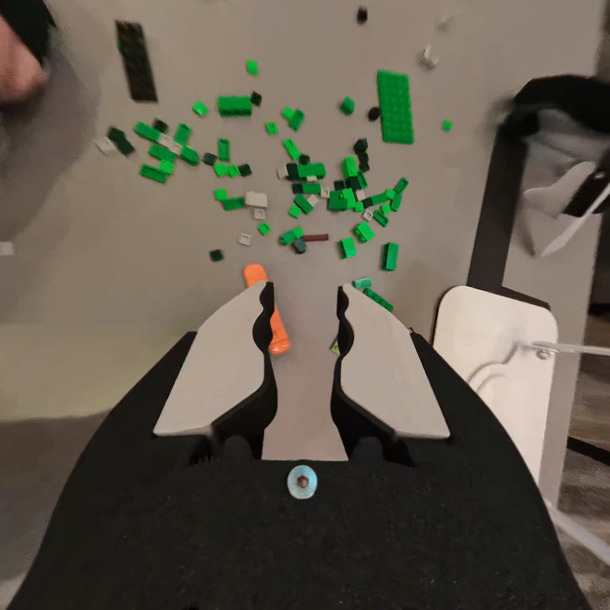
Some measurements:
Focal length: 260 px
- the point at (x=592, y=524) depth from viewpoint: 145 centimetres.
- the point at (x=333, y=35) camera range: 23 centimetres.
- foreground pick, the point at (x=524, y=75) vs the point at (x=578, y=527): The point at (x=578, y=527).
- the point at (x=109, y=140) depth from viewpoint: 18 centimetres.
